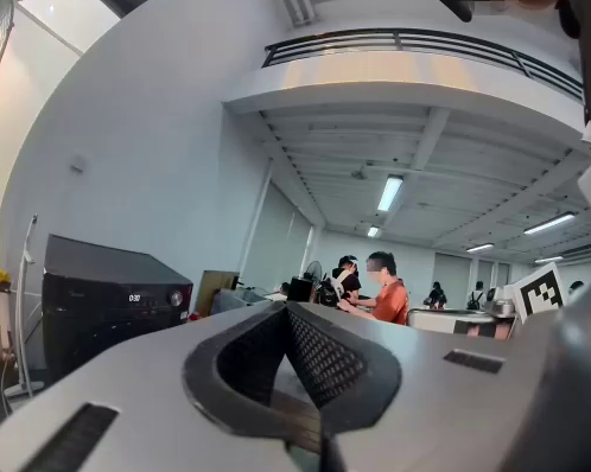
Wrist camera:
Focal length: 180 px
Camera distance of the lit display at [134, 298]? (in metres) Answer in JSON. Answer: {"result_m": 0.50}
Work out how far the dial at [177, 295] is from the camera's viewpoint. (in metres) Answer in JSON. Answer: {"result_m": 0.68}
Say the depth of the point at [338, 254]. (in metres) Answer in JSON. Answer: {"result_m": 6.27}
How far apart are the lit display at [134, 298] and the dial at [177, 295] in real space, point to point? (in metres) Answer in JSON. Answer: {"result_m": 0.19}
I'm trying to tell which is farther from the camera, the point at [427, 133] or the point at [349, 155]. Answer in JSON. Answer: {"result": "point at [349, 155]"}
